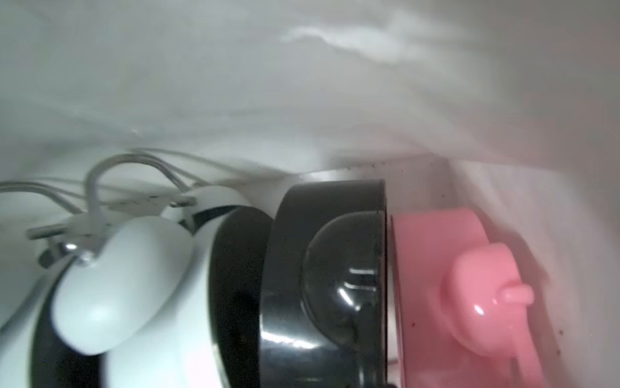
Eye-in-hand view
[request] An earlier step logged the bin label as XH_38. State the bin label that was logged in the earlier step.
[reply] The logged bin label was XH_38.
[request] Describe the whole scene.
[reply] Several rounded objects that look like alarm clocks sit side by side inside a pale container. White ones with metal handles are on the left, a glossy black one is in the middle, and a pink one is on the right. The container's walls are whitish with small dark specks.
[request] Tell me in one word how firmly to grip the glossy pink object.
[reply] Gently
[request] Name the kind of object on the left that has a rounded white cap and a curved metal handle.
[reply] Probably an alarm clock
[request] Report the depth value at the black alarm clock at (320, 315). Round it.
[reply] I'd say 10 cm.
